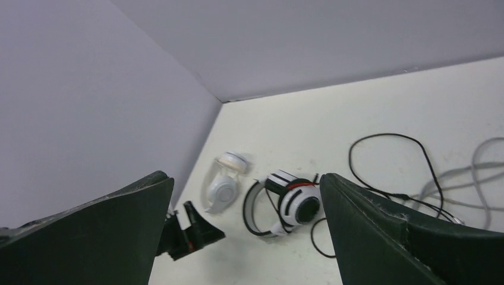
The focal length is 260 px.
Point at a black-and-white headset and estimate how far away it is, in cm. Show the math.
Pixel: (298, 208)
Endpoints: (266, 177), (293, 228)
Apparent size = √((293 − 266)² + (228 − 177)²) = 58 px
Real size ≈ 12.8 cm
Distance = focal length × real size / apparent size = 260 × 12.8 / 58 = 57.4 cm
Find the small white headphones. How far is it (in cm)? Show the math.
Pixel: (219, 189)
Endpoints: (211, 213), (232, 152)
Apparent size = √((232 − 211)² + (213 − 152)²) = 65 px
Real size ≈ 18.5 cm
Distance = focal length × real size / apparent size = 260 × 18.5 / 65 = 74.0 cm
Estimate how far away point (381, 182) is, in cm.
53.8
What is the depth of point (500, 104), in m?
0.484
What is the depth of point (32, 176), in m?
0.652
